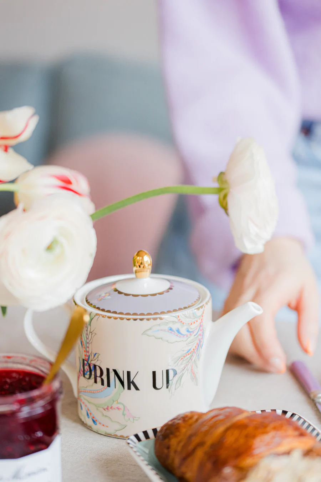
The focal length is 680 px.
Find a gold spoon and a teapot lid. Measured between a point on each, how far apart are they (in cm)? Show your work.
Gold spoon: pixel (68, 340), depth ≈ 44.4 cm
Teapot lid: pixel (143, 293), depth ≈ 59.4 cm
Difference across the image ≈ 4.9 cm
Depth difference = 59.4 - 44.4 = 15.0 cm
Total distance = √(difference across the image² + depth difference²) = √(4.9² + 15.0²) = 15.8 cm
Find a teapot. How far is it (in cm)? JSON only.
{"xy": [145, 348], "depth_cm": 56.4}
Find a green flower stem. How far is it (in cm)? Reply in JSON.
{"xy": [153, 195], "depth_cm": 55.3}
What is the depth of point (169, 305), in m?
0.58
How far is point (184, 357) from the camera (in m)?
0.58
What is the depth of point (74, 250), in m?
0.46
